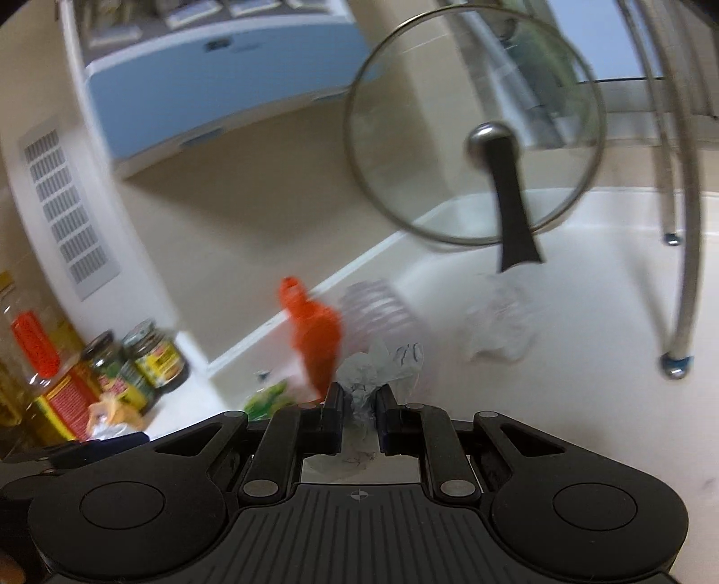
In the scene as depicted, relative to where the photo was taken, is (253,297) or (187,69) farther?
(253,297)

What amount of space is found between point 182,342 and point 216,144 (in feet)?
0.879

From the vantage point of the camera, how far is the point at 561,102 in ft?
1.170

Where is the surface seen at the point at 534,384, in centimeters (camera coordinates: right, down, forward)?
(13.2, 5.7, 22.3)

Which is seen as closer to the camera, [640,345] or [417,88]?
[640,345]

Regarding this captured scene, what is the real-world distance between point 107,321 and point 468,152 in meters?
0.549

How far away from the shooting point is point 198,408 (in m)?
0.364

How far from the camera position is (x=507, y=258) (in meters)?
0.366

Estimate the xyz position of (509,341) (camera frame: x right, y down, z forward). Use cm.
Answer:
(11.8, 2.6, 24.2)

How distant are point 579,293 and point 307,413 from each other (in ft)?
1.011

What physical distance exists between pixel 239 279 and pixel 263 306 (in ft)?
0.132

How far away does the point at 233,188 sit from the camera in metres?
0.310

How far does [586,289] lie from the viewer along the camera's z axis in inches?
11.29

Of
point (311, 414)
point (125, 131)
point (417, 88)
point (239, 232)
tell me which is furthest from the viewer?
point (417, 88)

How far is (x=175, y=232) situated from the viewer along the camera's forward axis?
280 mm

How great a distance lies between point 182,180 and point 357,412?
27.6cm

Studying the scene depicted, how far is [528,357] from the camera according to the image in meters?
0.248

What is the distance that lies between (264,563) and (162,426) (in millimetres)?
415

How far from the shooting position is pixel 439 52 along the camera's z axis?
0.395 metres

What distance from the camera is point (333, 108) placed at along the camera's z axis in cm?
36.9

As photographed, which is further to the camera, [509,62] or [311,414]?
[509,62]

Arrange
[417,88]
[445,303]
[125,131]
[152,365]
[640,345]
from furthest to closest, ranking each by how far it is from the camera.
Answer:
[417,88] → [152,365] → [445,303] → [640,345] → [125,131]

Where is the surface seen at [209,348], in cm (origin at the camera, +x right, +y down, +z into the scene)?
(-14.9, 4.0, 31.7)
